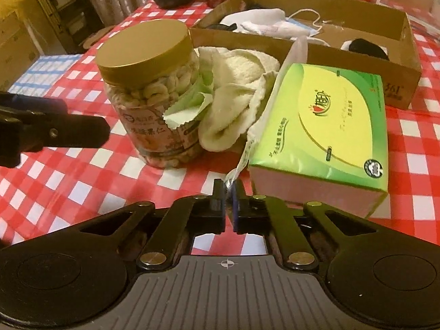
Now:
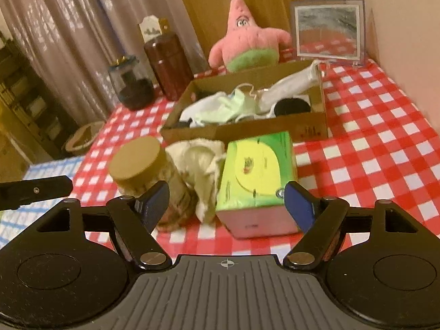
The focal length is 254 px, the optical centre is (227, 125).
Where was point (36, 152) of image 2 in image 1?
[50, 44]
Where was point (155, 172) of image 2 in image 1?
[166, 71]
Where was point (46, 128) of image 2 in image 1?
[68, 21]
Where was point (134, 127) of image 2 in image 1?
hidden
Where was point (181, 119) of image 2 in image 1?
[222, 23]
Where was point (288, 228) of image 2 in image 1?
hidden
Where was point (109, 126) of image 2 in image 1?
[129, 20]
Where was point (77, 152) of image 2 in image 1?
hidden
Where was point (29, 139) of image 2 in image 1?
[47, 30]
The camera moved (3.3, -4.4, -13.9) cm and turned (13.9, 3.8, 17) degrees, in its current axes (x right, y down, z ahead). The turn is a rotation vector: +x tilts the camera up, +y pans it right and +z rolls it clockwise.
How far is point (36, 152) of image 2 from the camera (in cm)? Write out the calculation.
Match in image 1: (50, 44)
Lens distortion: too large to triangulate
Depth by eye ≈ 173.5 cm
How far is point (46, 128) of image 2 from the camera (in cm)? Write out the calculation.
Match in image 1: (68, 21)
Lens distortion: too large to triangulate
Depth by eye ≈ 195.4 cm
